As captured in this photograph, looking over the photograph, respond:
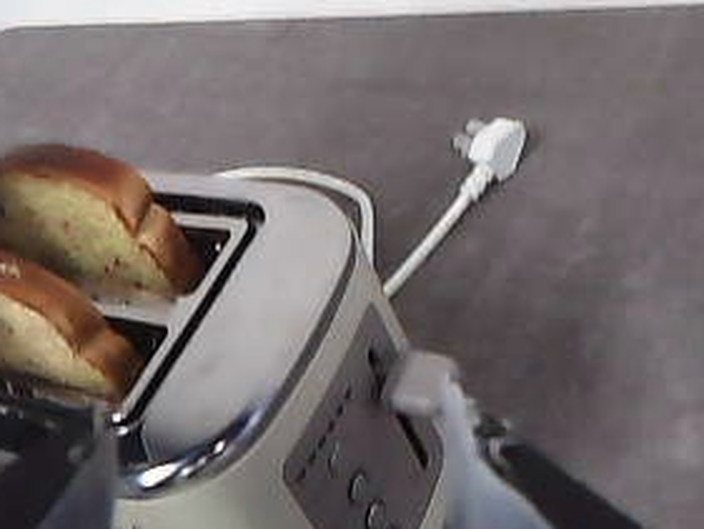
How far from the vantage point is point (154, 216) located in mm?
477

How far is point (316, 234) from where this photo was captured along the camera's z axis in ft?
1.49

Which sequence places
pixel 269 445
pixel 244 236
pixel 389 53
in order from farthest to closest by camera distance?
pixel 389 53 > pixel 244 236 > pixel 269 445

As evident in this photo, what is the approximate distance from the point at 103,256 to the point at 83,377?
0.237ft

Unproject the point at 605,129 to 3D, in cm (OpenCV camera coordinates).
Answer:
(15.7, -8.5, 71.1)

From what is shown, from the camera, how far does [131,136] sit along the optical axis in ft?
2.92

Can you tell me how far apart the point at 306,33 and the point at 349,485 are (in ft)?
1.78

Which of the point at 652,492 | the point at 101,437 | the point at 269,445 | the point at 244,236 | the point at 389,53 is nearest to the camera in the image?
the point at 101,437

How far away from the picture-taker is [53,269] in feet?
1.70

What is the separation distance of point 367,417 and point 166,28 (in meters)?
0.64

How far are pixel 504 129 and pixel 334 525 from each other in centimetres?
33.1

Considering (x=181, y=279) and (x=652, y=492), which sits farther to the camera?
(x=652, y=492)

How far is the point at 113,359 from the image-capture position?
1.442ft

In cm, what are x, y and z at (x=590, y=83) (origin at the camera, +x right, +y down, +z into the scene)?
(15.5, -11.9, 74.6)

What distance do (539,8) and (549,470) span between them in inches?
29.61

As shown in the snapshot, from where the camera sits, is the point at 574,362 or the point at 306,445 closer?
the point at 306,445

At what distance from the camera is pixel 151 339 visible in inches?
17.53

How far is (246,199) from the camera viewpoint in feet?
1.57

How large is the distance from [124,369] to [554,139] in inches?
14.71

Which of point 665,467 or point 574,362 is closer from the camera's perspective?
point 665,467

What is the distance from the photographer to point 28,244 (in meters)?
0.51

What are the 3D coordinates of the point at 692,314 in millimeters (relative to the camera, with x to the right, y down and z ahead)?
(173, 25, 590)

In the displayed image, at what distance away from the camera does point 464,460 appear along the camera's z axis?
12.1 cm
